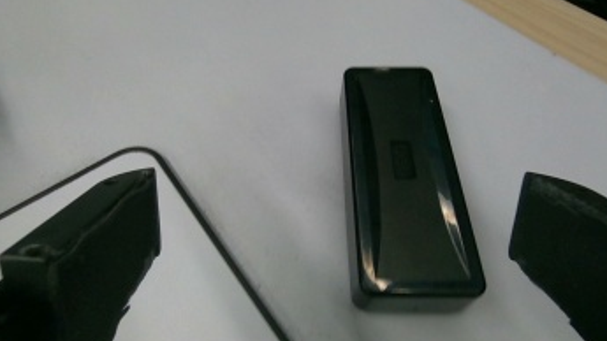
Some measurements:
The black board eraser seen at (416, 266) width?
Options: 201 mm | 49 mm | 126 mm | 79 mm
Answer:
49 mm
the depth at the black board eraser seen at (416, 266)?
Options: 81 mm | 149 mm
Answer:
149 mm
